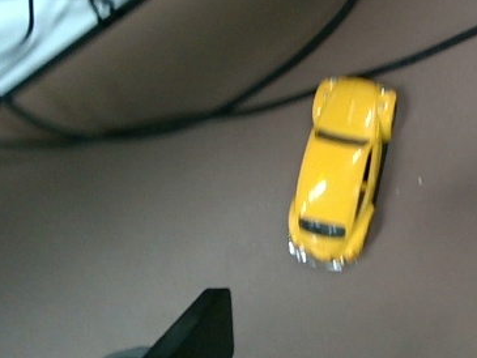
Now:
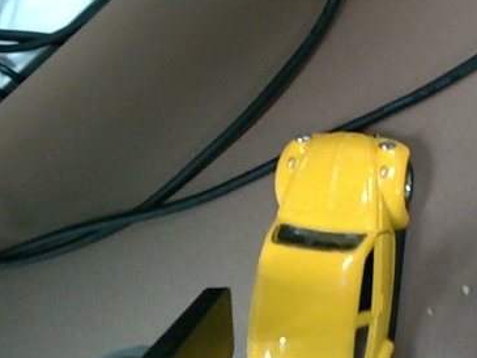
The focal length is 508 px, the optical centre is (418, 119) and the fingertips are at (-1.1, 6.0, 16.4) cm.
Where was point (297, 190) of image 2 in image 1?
[328, 109]
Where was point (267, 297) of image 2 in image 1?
[309, 167]
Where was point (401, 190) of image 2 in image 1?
[390, 118]
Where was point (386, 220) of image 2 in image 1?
[379, 135]
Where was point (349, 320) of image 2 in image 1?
[356, 185]
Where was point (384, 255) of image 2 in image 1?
[376, 155]
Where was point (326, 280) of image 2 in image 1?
[344, 162]
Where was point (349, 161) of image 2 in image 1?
[361, 96]
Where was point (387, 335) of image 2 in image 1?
[372, 200]
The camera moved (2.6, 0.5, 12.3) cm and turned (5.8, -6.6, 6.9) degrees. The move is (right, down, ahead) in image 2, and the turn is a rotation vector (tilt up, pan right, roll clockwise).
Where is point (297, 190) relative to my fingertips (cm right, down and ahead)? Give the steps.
Same point in image 1: (328, 109)
Lens distortion: small
Corrected for the turn = (328, 109) rotated by (-5.8, 6.6, -6.9) degrees = (390, 168)
Disparity in x = 390 − 297 = 93 px
Pixels from centre = 390 − 418 = -28 px
Depth = (focal length × move right − pixels from centre × move ahead) ÷ disparity = (508 × 2.6 − (-28) × 12.3) ÷ 93 = (1320.8 − (-344.4)) ÷ 93 = 1665.2 ÷ 93 = 17.9 cm
Right of the camera = (x − centre x) × depth ÷ focal length = (297 − 418) × 17.9 ÷ 508 = -4.3 cm
Down from the camera = (y − centre y) × depth ÷ focal length = (190 − 119) × 17.9 ÷ 508 = 2.5 cm
Offset = (right, down, depth) − fingertips = (-4.3, 2.5, 17.9) − (-1.1, 6.0, 16.4) = (-3.2, -3.5, 1.5) cm
Between the fingers? no
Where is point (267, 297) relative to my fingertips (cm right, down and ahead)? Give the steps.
Same point in image 1: (309, 167)
Lens distortion: small
Corrected for the turn = (309, 167) rotated by (-5.8, 6.6, -6.9) degrees = (377, 228)
Disparity in x = 377 − 267 = 110 px
Pixels from centre = 377 − 418 = -41 px
Depth = (focal length × move right − pixels from centre × move ahead) ÷ disparity = (508 × 2.6 − (-41) × 12.3) ÷ 110 = (1320.8 − (-504.3)) ÷ 110 = 1825.1 ÷ 110 = 16.6 cm
Right of the camera = (x − centre x) × depth ÷ focal length = (267 − 418) × 16.6 ÷ 508 = -4.9 cm
Down from the camera = (y − centre y) × depth ÷ focal length = (297 − 119) × 16.6 ÷ 508 = 5.8 cm
Offset = (right, down, depth) − fingertips = (-4.9, 5.8, 16.6) − (-1.1, 6.0, 16.4) = (-3.8, -0.2, 0.2) cm
Between the fingers? maybe
